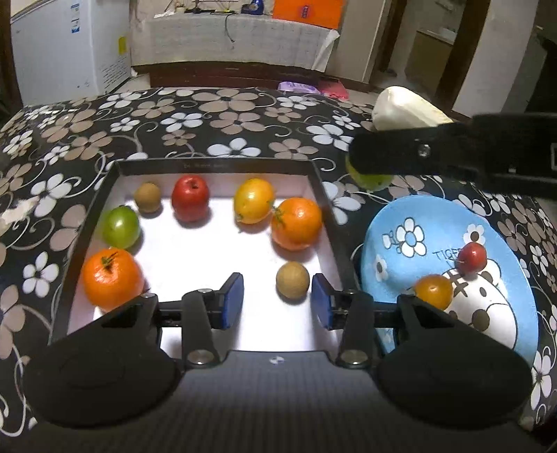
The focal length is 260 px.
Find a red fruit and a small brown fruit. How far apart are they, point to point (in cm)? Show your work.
Red fruit: at (190, 192), depth ≈ 18.8 cm
Small brown fruit: at (292, 277), depth ≈ 16.0 cm
Difference across the image ≈ 9.4 cm
Depth difference = 18.8 − 16.0 = 2.8 cm
Total distance = √(difference across the image² + depth difference²) = √(9.4² + 2.8²) = 9.8 cm
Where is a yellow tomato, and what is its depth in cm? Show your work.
Pixel: (254, 199)
Opposite edges: (254, 178), (254, 223)
Apparent span = 223 − 178 = 45 px
Real span ≈ 3.6 cm
Distance = focal length × real span / apparent span = 260 × 3.6 / 45 = 20.8 cm
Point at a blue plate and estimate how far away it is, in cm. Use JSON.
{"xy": [416, 236], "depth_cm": 22.2}
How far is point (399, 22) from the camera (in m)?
2.27
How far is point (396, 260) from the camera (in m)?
0.20
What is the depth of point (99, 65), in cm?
114.0
